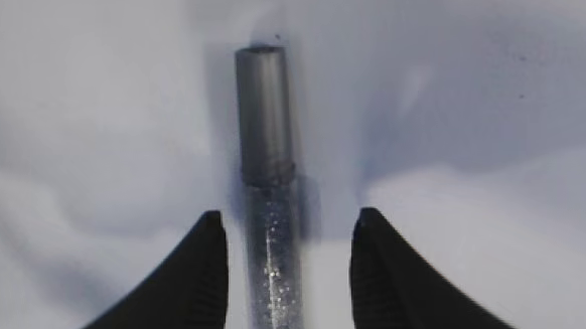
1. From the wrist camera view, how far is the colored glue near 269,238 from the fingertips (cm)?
0.9 cm.
